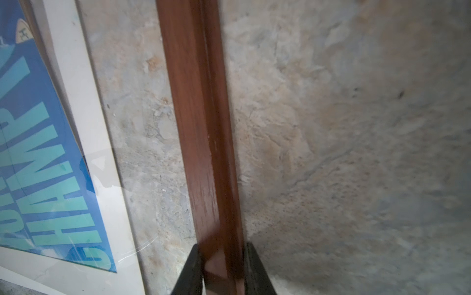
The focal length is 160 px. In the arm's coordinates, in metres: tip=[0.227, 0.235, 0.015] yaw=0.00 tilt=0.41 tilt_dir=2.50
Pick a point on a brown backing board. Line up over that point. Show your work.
Brown backing board: at (197, 12)
Spot straight below the gripper: (225, 253)
Gap right in the picture ≈ -0.014 m
Gap up in the picture ≈ 0.114 m
Picture right, in the arm's axes = (cos(yaw), sin(yaw)) = (cos(0.00), sin(0.00)) = (1.000, 0.000)
Picture up, in the arm's axes = (-sin(yaw), cos(yaw)) = (0.000, 1.000)
Move = gap right × picture right + gap up × picture up = -0.014 × (1.000, 0.000) + 0.114 × (0.000, 1.000) = (-0.014, 0.114) m
Goal = tip + move = (0.227, 0.235) + (-0.014, 0.114) = (0.213, 0.349) m
Distance to move = √((-0.014)² + 0.114²) = 0.115 m
Lined up already (within 0.02 m)? 0.115 ≥ 0.02, so no
